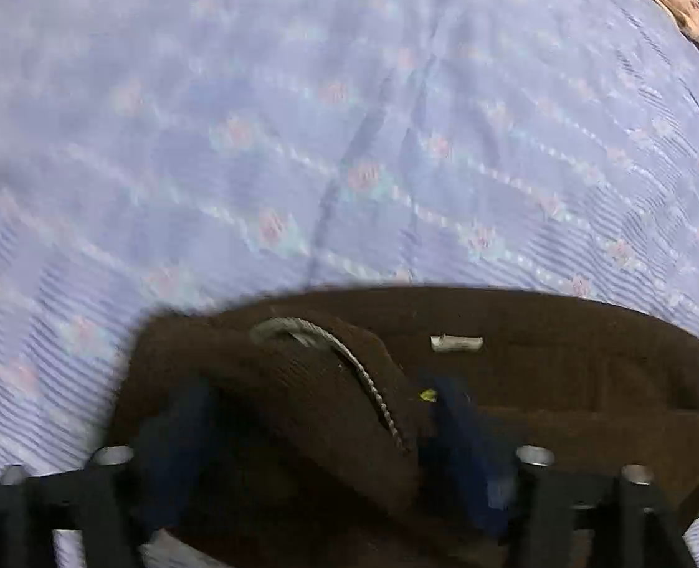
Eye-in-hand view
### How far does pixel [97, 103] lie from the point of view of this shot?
211 mm

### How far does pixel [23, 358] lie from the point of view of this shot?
179 mm

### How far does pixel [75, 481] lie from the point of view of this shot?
59 mm

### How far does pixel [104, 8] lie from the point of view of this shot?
229 mm

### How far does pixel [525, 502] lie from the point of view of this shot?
66 mm

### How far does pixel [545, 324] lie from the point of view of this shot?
208 mm

